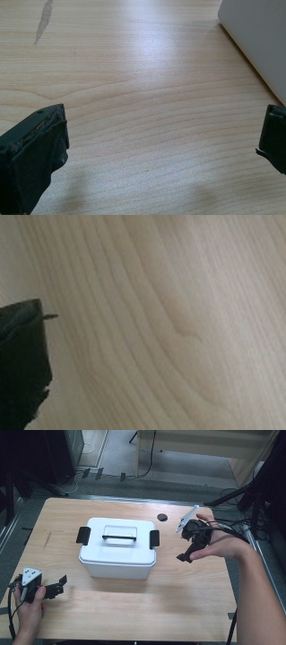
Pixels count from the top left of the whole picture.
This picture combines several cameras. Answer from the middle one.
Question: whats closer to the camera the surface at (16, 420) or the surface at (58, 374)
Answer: the surface at (16, 420)

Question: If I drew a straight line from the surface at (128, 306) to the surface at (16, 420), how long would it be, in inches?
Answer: about 7.1 inches

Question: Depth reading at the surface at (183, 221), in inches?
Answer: about 10.0 inches

